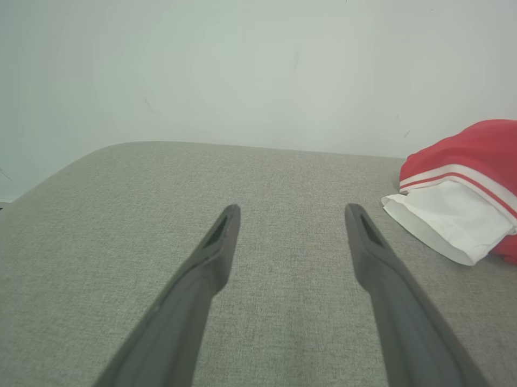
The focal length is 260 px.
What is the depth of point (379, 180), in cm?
35.7
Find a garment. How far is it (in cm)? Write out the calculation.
Location: (510, 199)
Edge pixels: (495, 253), (515, 120)
Size in pixels = √((515 - 495)² + (253 - 120)²) = 134 px
Actual size ≈ 12.1 cm
Depth = focal length × actual size / size in pixels = 260 × 12.1 / 134 = 23.5 cm
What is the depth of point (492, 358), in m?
0.172
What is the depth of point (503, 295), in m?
0.211
